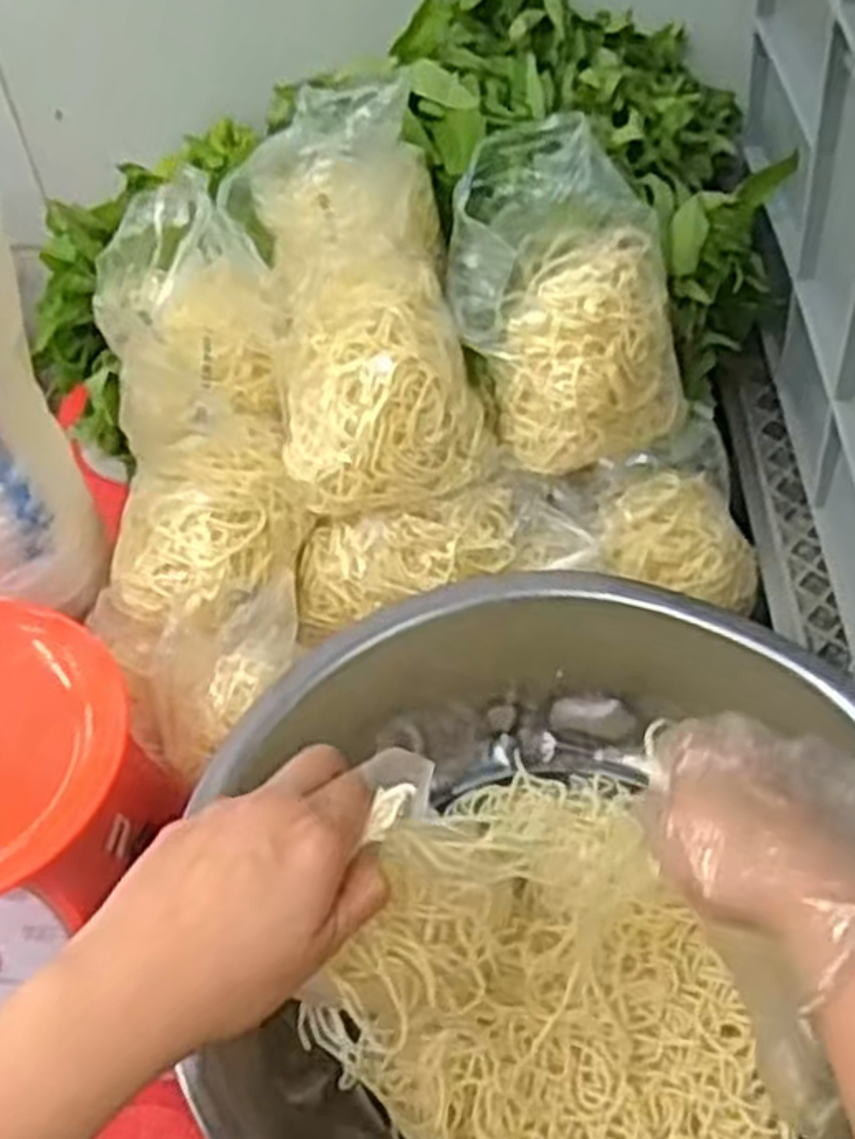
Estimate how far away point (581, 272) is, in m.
0.643
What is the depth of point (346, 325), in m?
0.617
